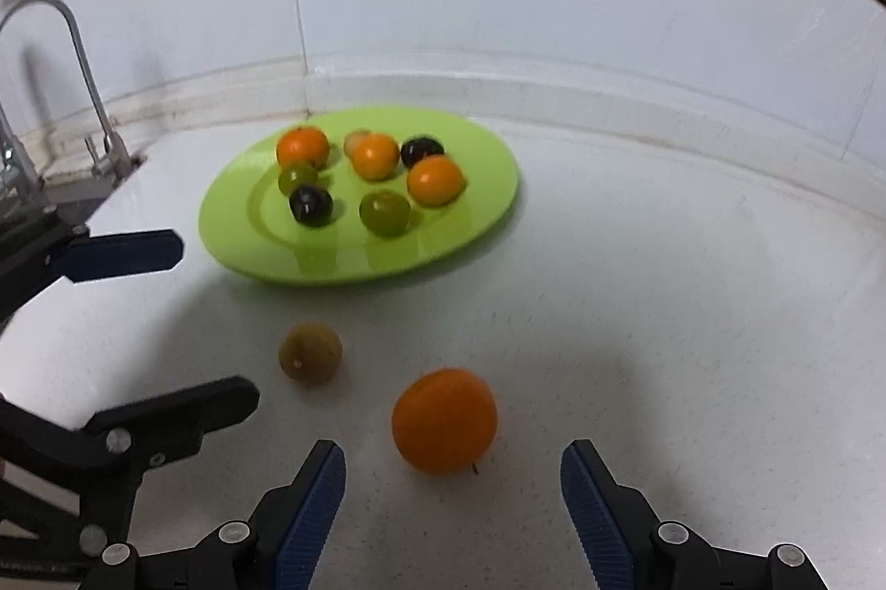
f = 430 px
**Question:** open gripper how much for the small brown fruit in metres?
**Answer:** 0.028 m

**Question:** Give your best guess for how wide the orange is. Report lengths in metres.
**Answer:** 0.039 m

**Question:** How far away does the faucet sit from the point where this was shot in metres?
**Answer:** 0.342 m

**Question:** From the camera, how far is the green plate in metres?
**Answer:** 0.255 m

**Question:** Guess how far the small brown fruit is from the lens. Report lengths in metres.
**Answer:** 0.178 m

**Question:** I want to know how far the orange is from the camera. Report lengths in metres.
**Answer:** 0.146 m

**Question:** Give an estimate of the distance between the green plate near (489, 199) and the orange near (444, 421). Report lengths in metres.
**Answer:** 0.157 m

